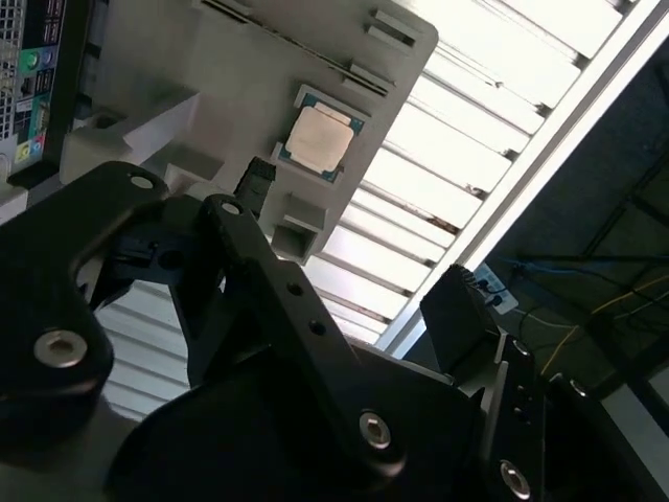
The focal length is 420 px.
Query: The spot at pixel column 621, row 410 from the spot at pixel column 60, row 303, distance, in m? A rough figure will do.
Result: About 1.88 m, straight-line.
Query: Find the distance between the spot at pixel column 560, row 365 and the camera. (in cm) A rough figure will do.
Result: Roughly 151 cm.
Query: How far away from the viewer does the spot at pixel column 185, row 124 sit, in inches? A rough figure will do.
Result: I'd estimate 12 in.
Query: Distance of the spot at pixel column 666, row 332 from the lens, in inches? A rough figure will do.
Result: The depth is 55 in.
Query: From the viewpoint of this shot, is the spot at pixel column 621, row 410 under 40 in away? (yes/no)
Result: no
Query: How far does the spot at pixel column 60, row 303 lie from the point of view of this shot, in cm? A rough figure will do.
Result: Estimated at 6 cm.
